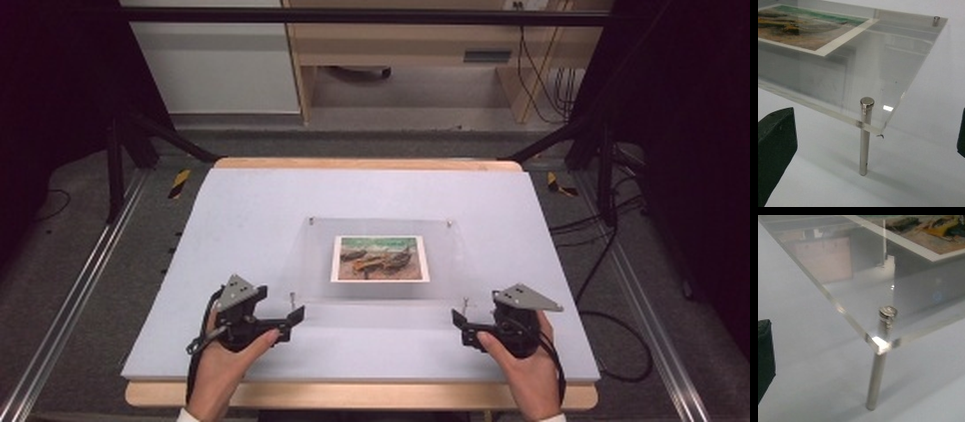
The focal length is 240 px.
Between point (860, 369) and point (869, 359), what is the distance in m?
0.01

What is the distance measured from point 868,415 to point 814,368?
0.04 m

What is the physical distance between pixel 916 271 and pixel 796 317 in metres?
0.09

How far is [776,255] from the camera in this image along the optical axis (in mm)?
216

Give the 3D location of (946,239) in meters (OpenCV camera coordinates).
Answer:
(0.068, -0.063, 0.194)

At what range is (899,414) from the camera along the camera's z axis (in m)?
0.14

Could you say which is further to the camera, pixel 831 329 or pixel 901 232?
pixel 901 232

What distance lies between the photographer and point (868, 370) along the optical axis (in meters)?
0.16

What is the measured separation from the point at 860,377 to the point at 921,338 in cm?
6.0

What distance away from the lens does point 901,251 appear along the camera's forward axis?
6.82 inches

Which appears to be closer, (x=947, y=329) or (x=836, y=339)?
(x=836, y=339)

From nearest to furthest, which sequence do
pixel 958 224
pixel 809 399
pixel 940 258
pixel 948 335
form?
pixel 809 399 < pixel 940 258 < pixel 948 335 < pixel 958 224

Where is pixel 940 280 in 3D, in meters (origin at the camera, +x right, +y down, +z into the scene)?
(0.047, -0.023, 0.145)

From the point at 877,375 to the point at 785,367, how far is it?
5.9 cm

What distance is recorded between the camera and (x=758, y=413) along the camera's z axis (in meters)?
0.13

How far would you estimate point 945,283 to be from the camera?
14.4cm

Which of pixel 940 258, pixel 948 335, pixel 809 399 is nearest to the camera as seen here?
pixel 809 399

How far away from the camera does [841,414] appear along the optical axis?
0.14 metres

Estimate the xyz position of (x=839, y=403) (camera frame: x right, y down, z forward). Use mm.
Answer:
(-13, 50, 142)

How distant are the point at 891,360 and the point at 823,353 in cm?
4.7

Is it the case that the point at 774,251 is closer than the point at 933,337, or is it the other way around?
the point at 933,337

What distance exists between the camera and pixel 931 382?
163 millimetres

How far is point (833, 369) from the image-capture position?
15.5 cm
